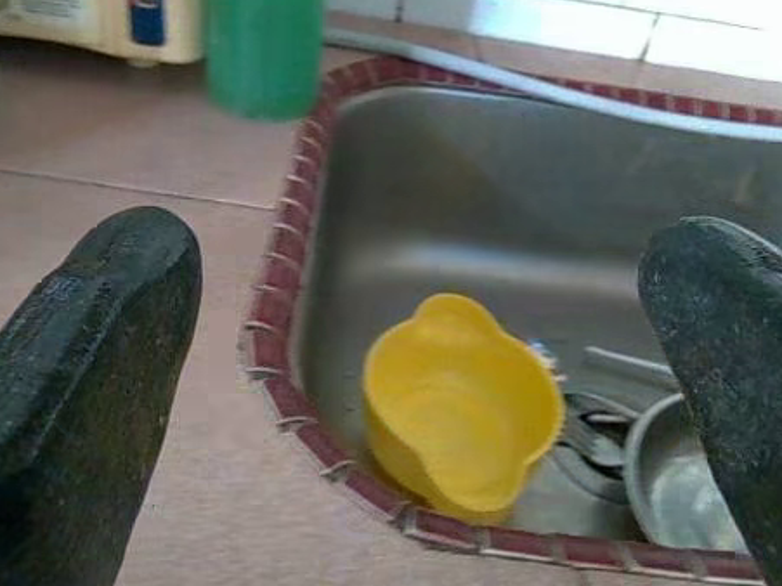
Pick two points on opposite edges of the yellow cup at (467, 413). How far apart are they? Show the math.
Real size ≈ 10.5 cm
Endpoints: (369, 347), (539, 462)
Apparent size = sqrt((539 - 369)^2 + (462 - 347)^2) = 205 px
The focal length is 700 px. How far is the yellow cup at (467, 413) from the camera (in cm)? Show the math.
Distance = focal length * real size / apparent size = 700 * 10.5 / 205 = 35.9 cm
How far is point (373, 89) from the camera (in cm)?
43.2
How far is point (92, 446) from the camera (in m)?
0.067
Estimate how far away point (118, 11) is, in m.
0.332
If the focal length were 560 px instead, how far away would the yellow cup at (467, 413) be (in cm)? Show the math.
Distance = focal length * real size / apparent size = 560 * 10.5 / 205 = 28.7 cm
